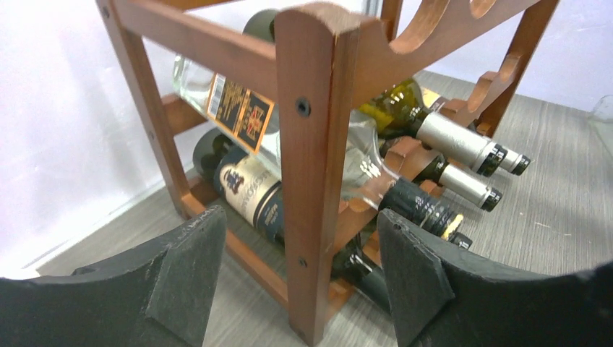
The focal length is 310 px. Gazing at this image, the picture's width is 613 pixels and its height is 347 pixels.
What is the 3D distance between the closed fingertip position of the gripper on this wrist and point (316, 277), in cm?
6.9

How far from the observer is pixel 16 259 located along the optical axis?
0.336 metres

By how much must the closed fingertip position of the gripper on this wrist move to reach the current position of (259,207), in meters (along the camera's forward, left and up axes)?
(0.141, 0.041, -0.012)

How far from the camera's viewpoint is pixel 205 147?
0.357m

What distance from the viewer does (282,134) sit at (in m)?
0.147

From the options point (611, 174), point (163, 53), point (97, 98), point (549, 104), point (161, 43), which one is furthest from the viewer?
point (549, 104)

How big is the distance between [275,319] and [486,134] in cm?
41.1

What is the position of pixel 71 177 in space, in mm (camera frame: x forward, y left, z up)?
(351, 266, -2)

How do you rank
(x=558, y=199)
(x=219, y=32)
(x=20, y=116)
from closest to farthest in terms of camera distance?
(x=219, y=32) < (x=20, y=116) < (x=558, y=199)

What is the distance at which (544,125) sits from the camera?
1.835 ft

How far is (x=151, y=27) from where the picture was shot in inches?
7.82

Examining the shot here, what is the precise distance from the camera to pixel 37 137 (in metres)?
0.308

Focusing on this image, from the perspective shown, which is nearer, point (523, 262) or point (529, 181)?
point (523, 262)

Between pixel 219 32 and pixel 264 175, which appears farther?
pixel 264 175

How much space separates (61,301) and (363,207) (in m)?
0.182

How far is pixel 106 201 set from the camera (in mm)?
394

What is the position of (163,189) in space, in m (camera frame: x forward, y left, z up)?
(0.424, 0.195, -0.019)

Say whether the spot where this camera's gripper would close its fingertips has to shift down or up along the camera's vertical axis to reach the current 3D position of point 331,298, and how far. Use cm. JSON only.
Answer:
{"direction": "down", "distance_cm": 9.3}

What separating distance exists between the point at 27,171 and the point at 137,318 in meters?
0.346

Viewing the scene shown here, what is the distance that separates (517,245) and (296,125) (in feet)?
1.149

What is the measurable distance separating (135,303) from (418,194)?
174 mm

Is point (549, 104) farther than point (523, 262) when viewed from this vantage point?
Yes

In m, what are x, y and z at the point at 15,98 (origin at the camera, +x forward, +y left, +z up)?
(0.283, 0.266, 0.070)

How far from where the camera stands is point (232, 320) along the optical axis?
11.50 inches

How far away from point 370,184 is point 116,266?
6.49 inches

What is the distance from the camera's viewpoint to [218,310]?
0.981ft

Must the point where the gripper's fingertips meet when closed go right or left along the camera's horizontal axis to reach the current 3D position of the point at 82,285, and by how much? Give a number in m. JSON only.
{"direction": "left", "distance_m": 0.036}
